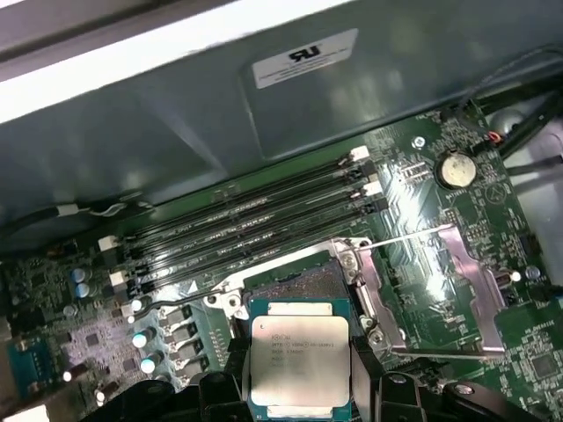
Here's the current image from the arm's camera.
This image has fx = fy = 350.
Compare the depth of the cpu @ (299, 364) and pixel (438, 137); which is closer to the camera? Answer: the cpu @ (299, 364)
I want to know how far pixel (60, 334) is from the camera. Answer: approx. 20.3 centimeters
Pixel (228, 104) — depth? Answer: approx. 11.0 centimeters
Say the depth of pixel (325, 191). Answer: approx. 20.3 centimeters
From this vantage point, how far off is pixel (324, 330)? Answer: approx. 15.2 centimeters
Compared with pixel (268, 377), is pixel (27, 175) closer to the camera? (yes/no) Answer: yes
